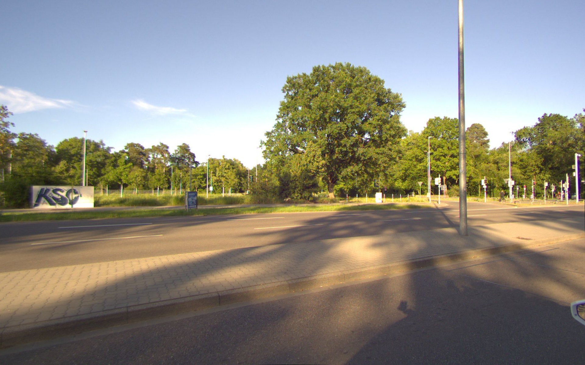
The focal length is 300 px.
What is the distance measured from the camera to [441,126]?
79.0m

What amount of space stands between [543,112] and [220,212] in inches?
3795

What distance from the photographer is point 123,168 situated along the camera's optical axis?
39.3 m

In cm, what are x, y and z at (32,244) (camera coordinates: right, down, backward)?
(-619, 134, -707)

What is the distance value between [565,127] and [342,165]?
5782 centimetres

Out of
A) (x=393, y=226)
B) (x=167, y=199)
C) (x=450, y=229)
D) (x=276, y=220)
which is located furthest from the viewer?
(x=167, y=199)

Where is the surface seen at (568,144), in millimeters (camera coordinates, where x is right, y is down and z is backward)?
(62237, -8926, -68150)

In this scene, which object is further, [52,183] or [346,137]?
[346,137]

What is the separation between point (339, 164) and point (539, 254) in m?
39.4

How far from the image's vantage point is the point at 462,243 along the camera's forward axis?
7.04m

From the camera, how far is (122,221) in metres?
11.3

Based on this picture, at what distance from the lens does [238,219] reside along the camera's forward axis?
12.4 metres

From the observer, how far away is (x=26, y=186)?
18991 millimetres

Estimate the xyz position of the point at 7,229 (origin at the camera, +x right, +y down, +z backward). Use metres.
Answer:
(-8.85, 1.31, -9.24)

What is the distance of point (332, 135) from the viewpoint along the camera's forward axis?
4674 centimetres

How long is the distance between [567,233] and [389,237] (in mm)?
6336

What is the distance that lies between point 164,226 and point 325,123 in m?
35.9

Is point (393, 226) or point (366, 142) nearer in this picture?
point (393, 226)

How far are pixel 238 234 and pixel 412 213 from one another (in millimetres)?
10757

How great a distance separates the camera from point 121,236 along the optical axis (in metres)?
8.07

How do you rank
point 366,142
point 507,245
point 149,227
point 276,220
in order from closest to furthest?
point 507,245
point 149,227
point 276,220
point 366,142

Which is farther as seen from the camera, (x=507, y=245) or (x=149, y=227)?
(x=149, y=227)

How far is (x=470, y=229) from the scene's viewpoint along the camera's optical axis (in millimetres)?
9047
